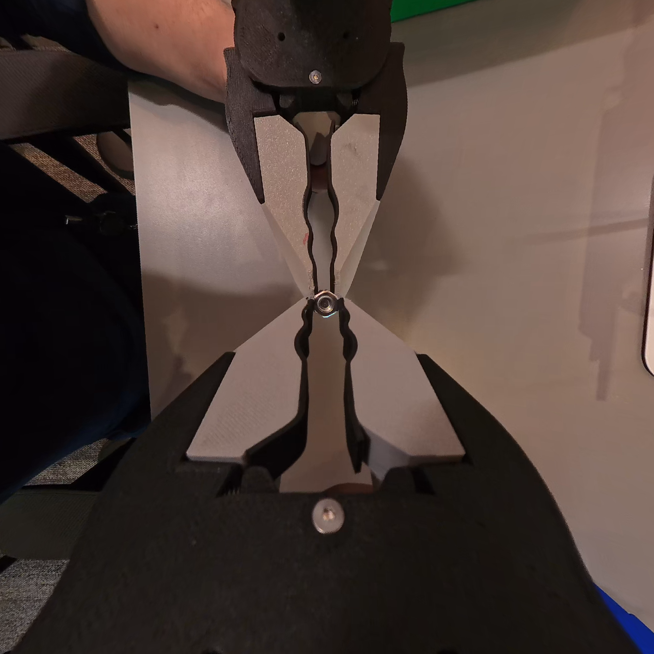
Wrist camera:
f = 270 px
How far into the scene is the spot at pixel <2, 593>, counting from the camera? 1.083 metres.
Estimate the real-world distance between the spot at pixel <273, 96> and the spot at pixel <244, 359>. 0.136 metres.
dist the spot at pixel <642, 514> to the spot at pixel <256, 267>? 0.478 metres.
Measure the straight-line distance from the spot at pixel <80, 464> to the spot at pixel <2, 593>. 0.598 metres.
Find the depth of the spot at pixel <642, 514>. 0.289 metres.
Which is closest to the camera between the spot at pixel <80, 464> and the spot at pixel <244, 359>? The spot at pixel <244, 359>.
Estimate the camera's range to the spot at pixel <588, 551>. 0.291 metres.
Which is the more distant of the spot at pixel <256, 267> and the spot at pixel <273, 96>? The spot at pixel <256, 267>.
